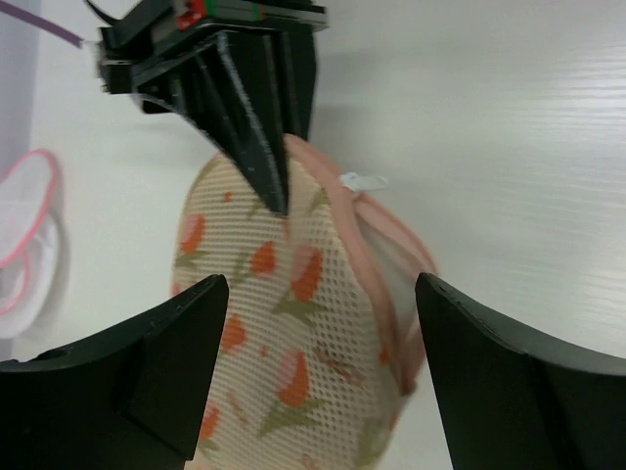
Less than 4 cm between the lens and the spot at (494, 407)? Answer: No.
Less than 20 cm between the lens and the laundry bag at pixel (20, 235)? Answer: No.
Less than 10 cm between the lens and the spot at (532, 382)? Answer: Yes.
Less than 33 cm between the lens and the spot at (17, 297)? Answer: No.
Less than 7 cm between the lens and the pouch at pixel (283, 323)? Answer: No.
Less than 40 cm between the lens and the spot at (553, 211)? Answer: Yes.
